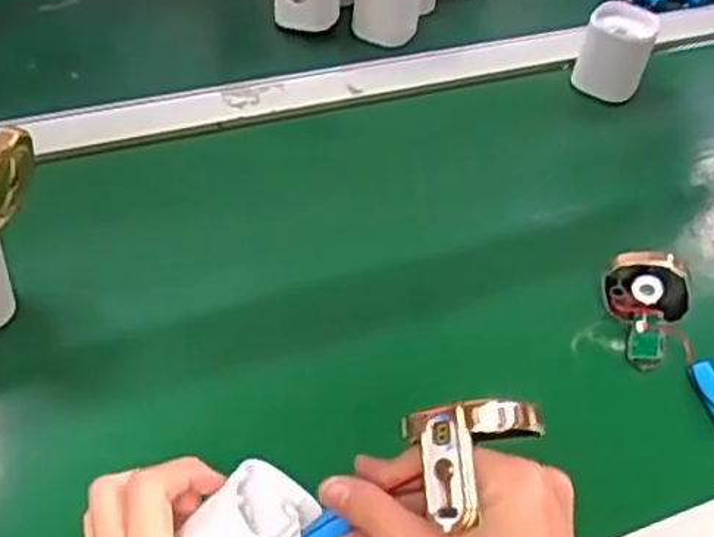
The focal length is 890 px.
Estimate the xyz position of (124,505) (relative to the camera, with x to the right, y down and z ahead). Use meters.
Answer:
(-0.097, 0.099, 0.370)

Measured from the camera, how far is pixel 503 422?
35.5 centimetres

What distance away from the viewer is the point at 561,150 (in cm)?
82.5

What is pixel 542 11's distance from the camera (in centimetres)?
96.0

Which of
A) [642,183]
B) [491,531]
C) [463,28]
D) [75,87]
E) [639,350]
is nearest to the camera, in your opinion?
[491,531]

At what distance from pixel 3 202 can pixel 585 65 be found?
0.52 metres

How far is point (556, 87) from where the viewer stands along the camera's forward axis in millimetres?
812

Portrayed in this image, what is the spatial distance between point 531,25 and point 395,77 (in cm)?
26.2

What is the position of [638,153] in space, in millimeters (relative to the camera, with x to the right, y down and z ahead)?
(255, -104, 810)

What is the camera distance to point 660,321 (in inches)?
23.33

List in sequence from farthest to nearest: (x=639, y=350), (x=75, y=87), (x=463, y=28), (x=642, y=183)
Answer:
1. (x=463, y=28)
2. (x=642, y=183)
3. (x=75, y=87)
4. (x=639, y=350)

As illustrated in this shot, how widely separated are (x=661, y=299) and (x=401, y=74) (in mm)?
304

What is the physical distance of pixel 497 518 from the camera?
1.115 feet

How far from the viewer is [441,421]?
13.93 inches

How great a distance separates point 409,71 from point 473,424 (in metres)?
0.47

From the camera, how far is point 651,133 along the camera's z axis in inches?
31.71

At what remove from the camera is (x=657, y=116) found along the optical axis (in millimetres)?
803

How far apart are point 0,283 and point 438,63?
41.6 centimetres

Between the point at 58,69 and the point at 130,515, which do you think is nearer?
the point at 130,515

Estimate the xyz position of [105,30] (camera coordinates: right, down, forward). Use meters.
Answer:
(-0.225, -0.212, 0.783)

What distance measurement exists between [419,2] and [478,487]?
0.57 meters

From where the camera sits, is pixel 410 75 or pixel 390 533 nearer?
pixel 390 533

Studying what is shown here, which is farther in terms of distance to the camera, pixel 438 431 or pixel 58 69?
pixel 58 69
